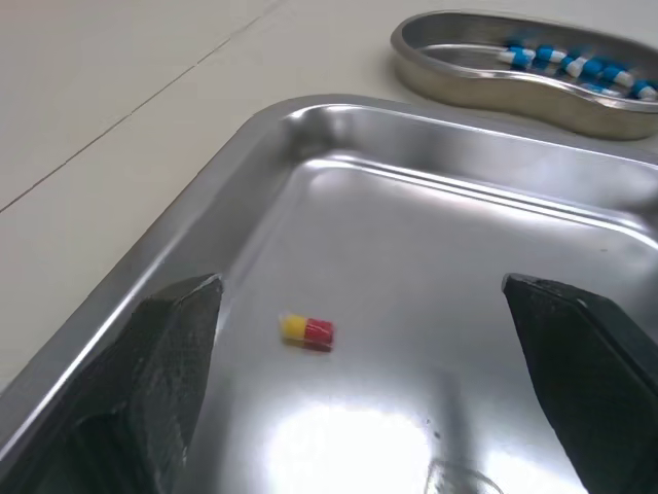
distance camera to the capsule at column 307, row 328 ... 4.9 inches.
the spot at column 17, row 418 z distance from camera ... 3.4 inches.
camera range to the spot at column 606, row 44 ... 10.8 inches.
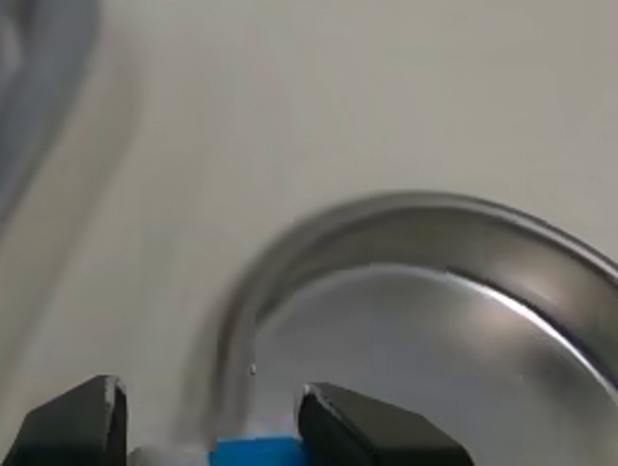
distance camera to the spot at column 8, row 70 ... 8.1 inches.
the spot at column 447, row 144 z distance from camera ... 9.5 inches.
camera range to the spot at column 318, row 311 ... 7.8 inches.
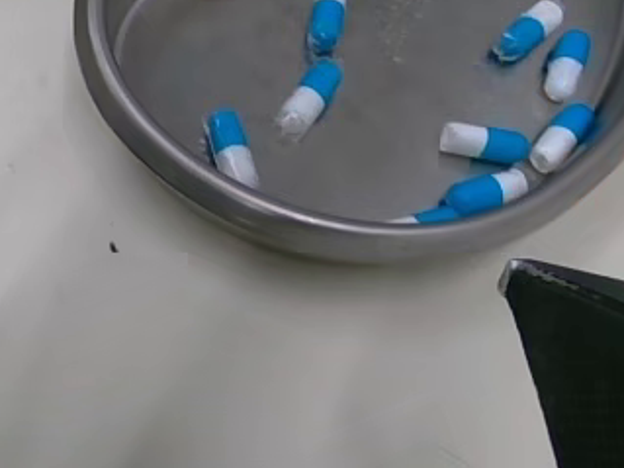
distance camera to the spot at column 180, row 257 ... 6.1 inches.
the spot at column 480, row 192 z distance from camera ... 6.6 inches.
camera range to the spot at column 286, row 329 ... 6.1 inches.
